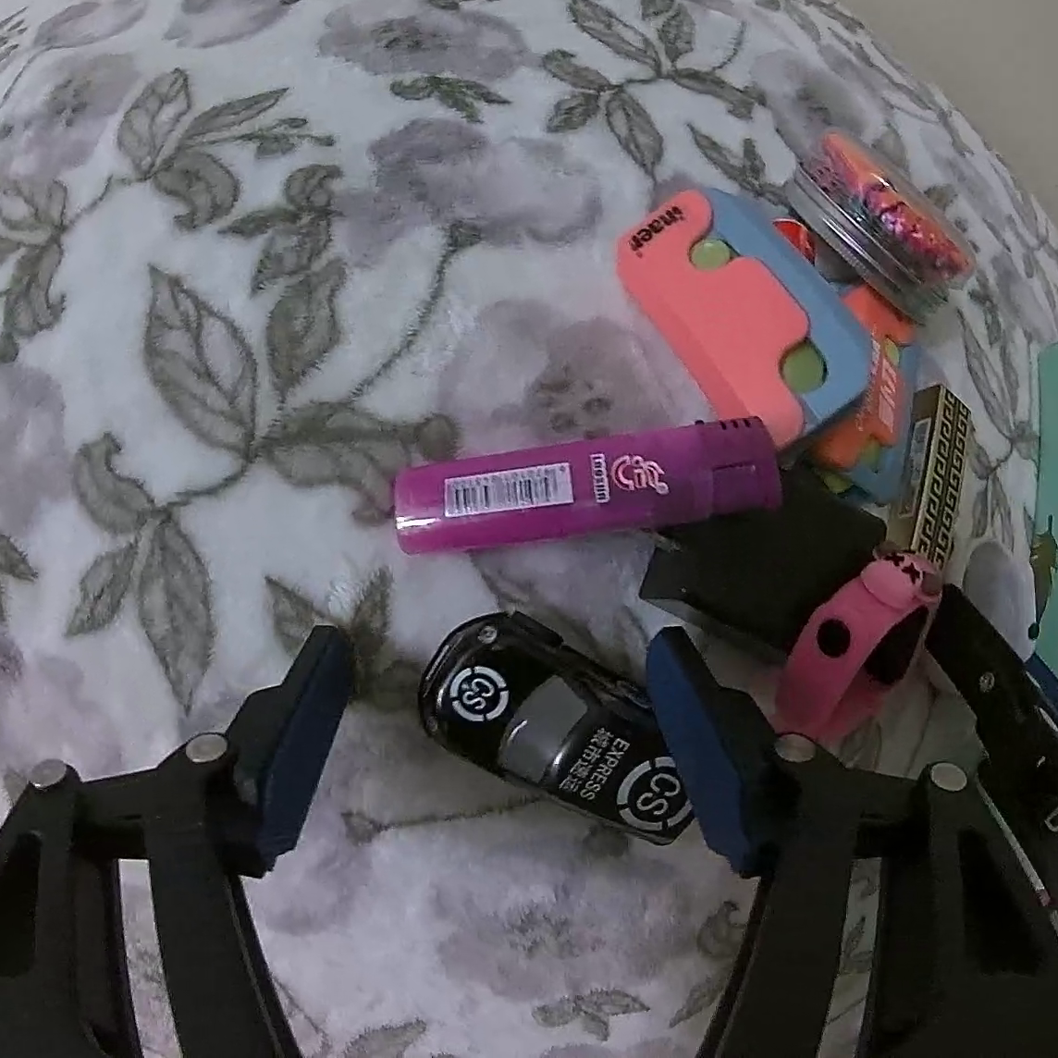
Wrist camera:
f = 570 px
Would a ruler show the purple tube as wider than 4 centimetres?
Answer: No.
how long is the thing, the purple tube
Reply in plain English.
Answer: 7.8 centimetres, roughly.
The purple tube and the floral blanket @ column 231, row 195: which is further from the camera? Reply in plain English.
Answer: Farther: the floral blanket
